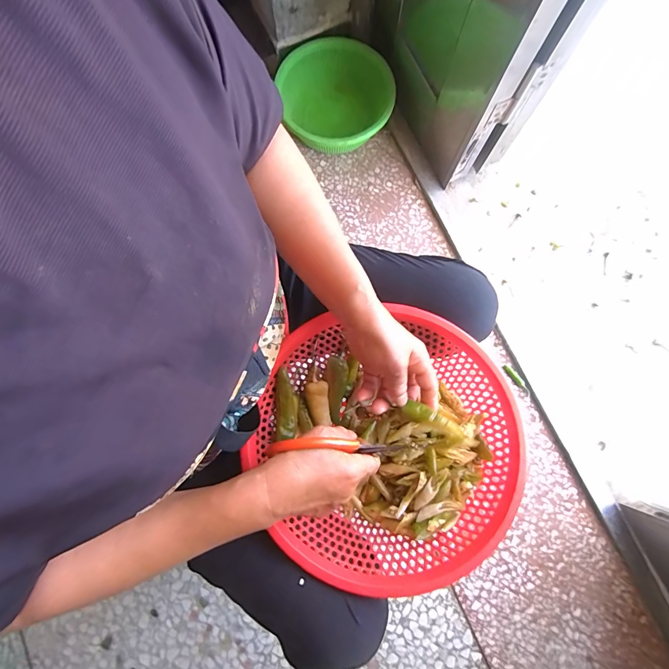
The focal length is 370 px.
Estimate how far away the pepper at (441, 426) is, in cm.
38.6
